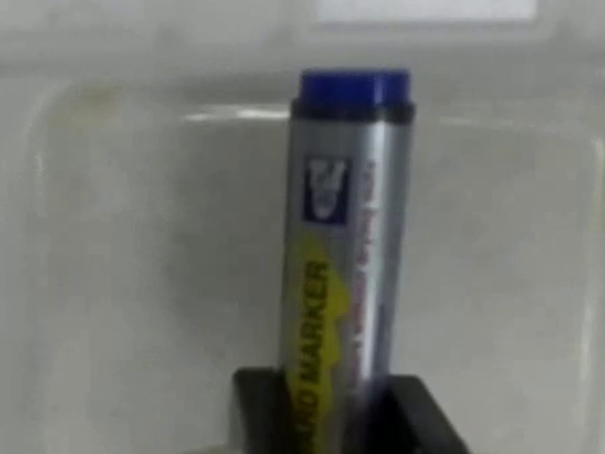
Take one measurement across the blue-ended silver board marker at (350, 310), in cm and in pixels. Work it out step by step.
Real size ≈ 1.7 cm
Opposite edges: (282, 304), (392, 314)
Size in pixels = √((392 - 282)² + (314 - 304)²) = 110 px
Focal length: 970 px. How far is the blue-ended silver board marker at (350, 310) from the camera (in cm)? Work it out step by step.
Distance from the camera = focal length · real size / size in pixels = 970 · 1.7 / 110 = 15.0 cm
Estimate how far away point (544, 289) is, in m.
0.175
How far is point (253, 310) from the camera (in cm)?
18.0
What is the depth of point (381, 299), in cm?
15.1
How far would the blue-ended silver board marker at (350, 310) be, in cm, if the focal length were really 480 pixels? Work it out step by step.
Distance from the camera = focal length · real size / size in pixels = 480 · 1.7 / 110 = 7.4 cm
